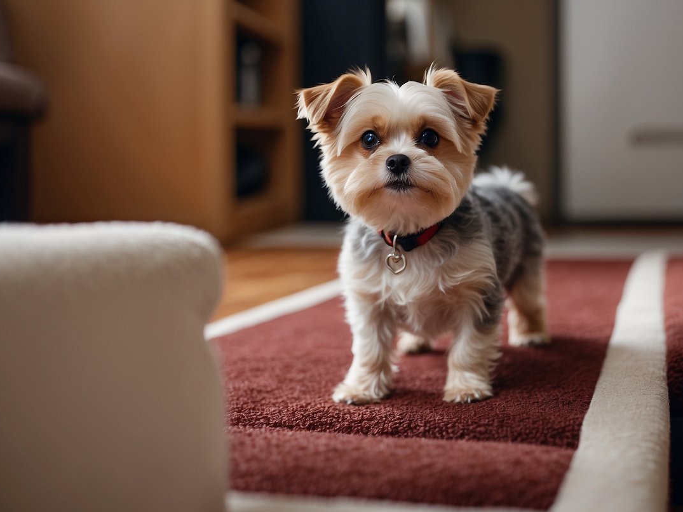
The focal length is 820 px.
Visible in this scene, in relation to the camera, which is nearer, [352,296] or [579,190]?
[352,296]

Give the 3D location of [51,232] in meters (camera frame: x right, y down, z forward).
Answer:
(-0.28, -0.02, 0.81)

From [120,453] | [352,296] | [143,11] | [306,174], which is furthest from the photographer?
[306,174]

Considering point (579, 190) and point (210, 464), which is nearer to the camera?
point (210, 464)

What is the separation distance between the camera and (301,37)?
4678 mm

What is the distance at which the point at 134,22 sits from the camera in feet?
11.7

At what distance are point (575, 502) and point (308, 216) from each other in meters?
4.18

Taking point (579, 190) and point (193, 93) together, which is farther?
point (579, 190)

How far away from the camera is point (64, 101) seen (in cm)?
365

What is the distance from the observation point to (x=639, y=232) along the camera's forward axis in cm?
463

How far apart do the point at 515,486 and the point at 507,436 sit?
0.22 metres

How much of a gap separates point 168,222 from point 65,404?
305cm

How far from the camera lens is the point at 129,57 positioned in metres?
3.60

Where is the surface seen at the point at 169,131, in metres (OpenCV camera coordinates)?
(-0.77, -0.55, 3.66)

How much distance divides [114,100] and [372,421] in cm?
283

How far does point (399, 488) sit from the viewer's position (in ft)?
2.91

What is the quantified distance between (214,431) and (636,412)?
0.63 meters

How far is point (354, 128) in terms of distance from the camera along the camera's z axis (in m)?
1.32

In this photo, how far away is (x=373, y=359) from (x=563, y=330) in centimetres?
68

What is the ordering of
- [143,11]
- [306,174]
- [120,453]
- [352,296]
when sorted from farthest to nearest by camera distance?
[306,174] > [143,11] > [352,296] > [120,453]

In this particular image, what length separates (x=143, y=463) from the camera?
756 millimetres

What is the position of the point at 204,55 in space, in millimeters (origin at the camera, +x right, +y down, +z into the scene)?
(-598, -873, 3579)

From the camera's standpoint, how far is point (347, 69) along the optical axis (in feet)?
14.7
